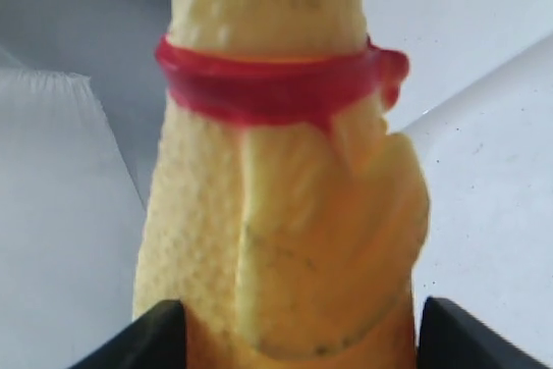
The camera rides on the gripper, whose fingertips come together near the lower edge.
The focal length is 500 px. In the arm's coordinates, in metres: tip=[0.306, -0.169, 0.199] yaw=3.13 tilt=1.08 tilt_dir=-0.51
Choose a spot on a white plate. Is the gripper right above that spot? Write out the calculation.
White plate: at (527, 204)
Going straight down, the gripper lands at: (307, 355)
Error right in the picture ≈ -0.097 m, after correcting for the viewing angle (in raw pixels, the point is right of the landing spot)
Error up in the picture ≈ 0.060 m
Picture right, in the arm's axes = (cos(yaw), sin(yaw)) = (cos(3.13), sin(3.13)) = (-1.000, 0.012)
Picture up, in the arm's axes = (-sin(yaw), cos(yaw)) = (-0.012, -1.000)
Move = error right × picture right + error up × picture up = -0.097 × (-1.000, 0.012) + 0.060 × (-0.012, -1.000) = (0.096, -0.061) m
Goal = tip + move = (0.306, -0.169) + (0.096, -0.061) = (0.402, -0.230) m
Distance to move = √(0.096² + (-0.061)²) = 0.114 m
Lined up (within 0.02 m)? 0.114 ≥ 0.02, so no
